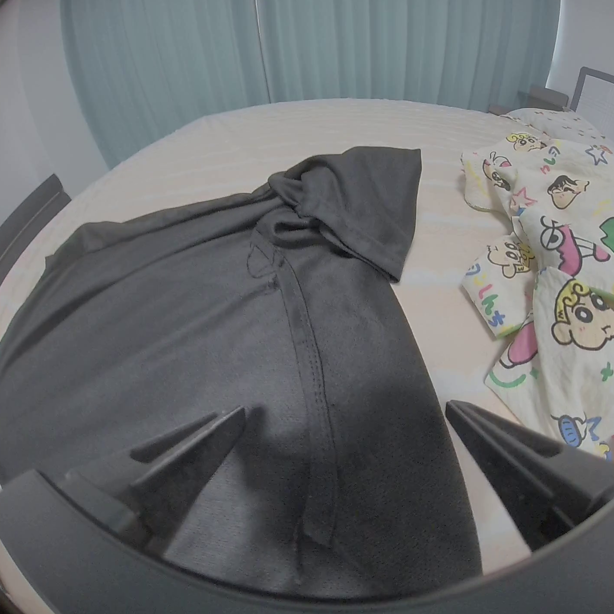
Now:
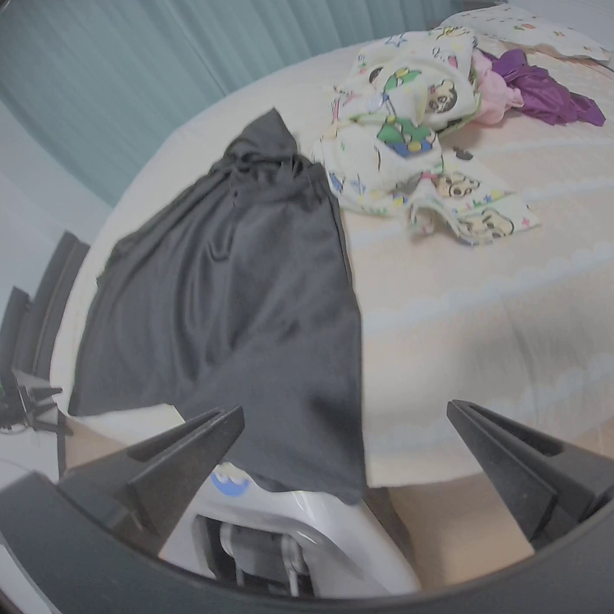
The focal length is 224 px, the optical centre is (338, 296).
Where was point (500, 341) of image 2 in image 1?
out of view
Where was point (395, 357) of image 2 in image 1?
out of view
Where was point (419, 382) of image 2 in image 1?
out of view
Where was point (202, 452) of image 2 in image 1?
on the gripper
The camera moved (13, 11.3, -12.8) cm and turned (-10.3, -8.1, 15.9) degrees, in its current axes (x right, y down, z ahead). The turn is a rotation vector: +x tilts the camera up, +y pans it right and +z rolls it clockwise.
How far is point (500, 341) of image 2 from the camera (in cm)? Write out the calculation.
In image 1: out of view, so can't triangulate
Depth by eye ≈ 12.2 cm
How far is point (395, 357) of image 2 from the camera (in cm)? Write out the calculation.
In image 1: out of view, so can't triangulate
Depth by eye ≈ 13.9 cm
